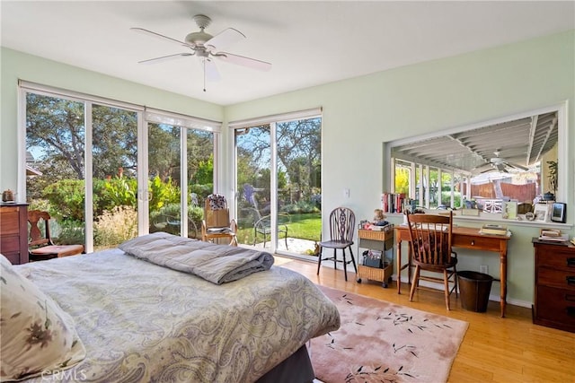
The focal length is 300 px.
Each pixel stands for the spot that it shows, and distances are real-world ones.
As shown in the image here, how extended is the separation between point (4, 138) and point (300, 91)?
347 centimetres

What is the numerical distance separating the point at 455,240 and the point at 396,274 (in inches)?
37.8

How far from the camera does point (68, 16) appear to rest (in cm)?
244

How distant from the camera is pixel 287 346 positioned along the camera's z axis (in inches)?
56.1

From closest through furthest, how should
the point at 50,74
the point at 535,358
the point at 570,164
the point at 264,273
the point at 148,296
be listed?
the point at 148,296, the point at 264,273, the point at 535,358, the point at 570,164, the point at 50,74

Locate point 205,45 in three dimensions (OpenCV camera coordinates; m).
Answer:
(-0.67, -1.19, 2.43)

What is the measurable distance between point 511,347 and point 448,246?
2.97 ft

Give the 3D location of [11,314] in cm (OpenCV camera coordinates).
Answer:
(-79, 35, 85)

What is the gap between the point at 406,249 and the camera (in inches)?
139

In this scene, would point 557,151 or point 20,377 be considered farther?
point 557,151

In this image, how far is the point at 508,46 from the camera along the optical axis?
2.89 meters

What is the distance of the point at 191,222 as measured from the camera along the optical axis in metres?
4.86

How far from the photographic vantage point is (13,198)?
2.92m

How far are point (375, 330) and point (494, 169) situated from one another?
2.09m

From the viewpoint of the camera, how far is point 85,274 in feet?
5.64

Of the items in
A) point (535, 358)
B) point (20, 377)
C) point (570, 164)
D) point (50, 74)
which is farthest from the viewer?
point (50, 74)

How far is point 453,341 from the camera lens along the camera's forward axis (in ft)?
7.32

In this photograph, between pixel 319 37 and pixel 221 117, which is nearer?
pixel 319 37

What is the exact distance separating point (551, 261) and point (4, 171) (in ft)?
16.7

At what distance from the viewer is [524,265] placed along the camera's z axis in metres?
2.89

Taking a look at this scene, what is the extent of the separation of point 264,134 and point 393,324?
347 centimetres

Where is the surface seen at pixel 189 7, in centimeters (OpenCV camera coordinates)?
(-76, -143, 233)

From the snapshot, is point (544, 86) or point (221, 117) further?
point (221, 117)
